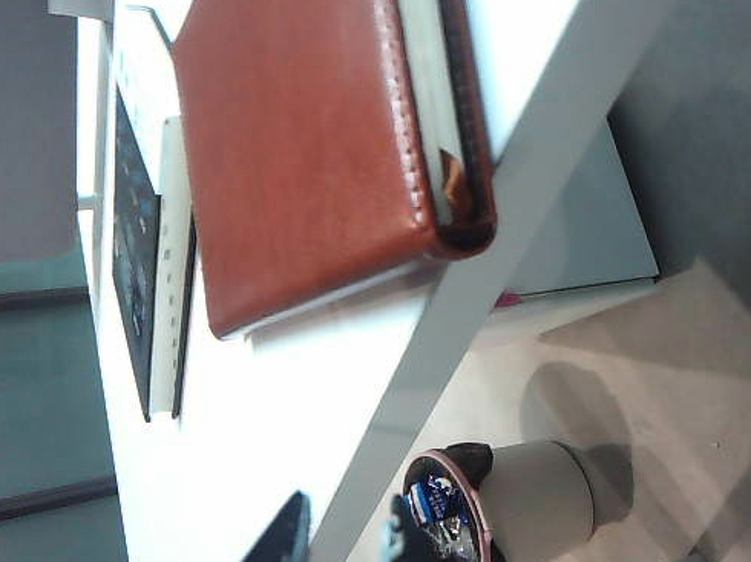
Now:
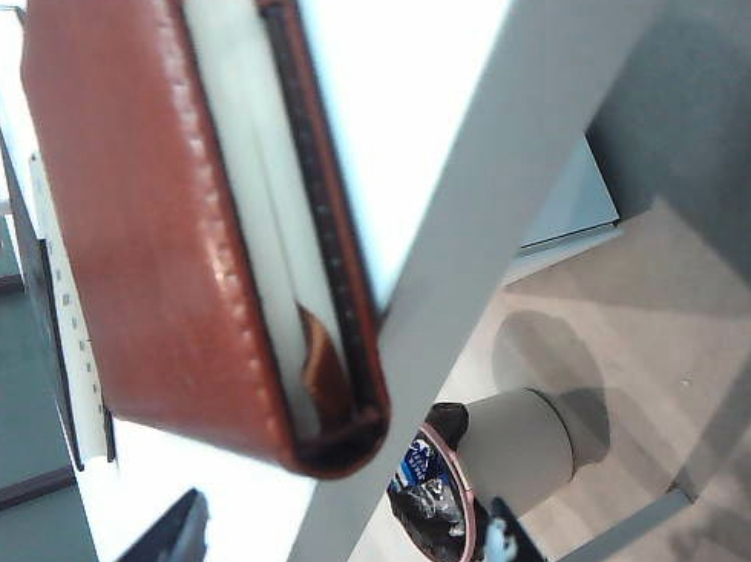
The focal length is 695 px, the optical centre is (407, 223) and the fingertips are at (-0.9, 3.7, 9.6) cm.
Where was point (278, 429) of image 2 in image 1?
[422, 213]
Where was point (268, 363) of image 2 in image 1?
[423, 170]
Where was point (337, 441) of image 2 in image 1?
[465, 232]
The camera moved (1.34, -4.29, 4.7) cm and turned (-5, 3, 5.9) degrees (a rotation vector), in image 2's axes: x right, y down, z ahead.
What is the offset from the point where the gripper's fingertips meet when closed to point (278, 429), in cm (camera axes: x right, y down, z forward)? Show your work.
Match in image 1: (422, 213)
Lens distortion: small
Without the rotation = (422, 213) rotated by (5, -3, -5.9) degrees = (381, 153)
Parallax in y = 153 - 429 = -276 px
Pixels from centre = 153 - 223 = -70 px
Depth = (focal length * move down - pixels from centre * move ahead) / parallax = (695 * (-4.29) - (-70) * 4.7) / (-276) = (-2981.55 - (-329)) / (-276) = -2652.55 / (-276) = 9.6 cm
Right of the camera = (x - centre x) * depth / focal length = (278 - 407) * 9.6 / 695 = -1.8 cm
Down from the camera = (y - centre y) * depth / focal length = (429 - 223) * 9.6 / 695 = 2.8 cm
Offset = (right, down, depth) - fingertips = (-1.8, 2.8, 9.6) - (-0.9, 3.7, 9.6) = (-0.9, -0.9, 0.0) cm
Is that point where the fingertips would close? yes
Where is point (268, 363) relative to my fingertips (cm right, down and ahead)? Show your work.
Match in image 1: (423, 170)
Lens distortion: small
Without the rotation = (423, 170) rotated by (5, -3, -5.9) degrees = (378, 109)
Parallax in y = 109 - 363 = -254 px
Pixels from centre = 109 - 223 = -114 px
Depth = (focal length * move down - pixels from centre * move ahead) / parallax = (695 * (-4.29) - (-114) * 4.7) / (-254) = (-2981.55 - (-535.8)) / (-254) = -2445.75 / (-254) = 9.6 cm
Right of the camera = (x - centre x) * depth / focal length = (268 - 407) * 9.6 / 695 = -1.9 cm
Down from the camera = (y - centre y) * depth / focal length = (363 - 223) * 9.6 / 695 = 1.9 cm
Offset = (right, down, depth) - fingertips = (-1.9, 1.9, 9.6) - (-0.9, 3.7, 9.6) = (-1.0, -1.8, 0.0) cm
Is that point where the fingertips would close? maybe
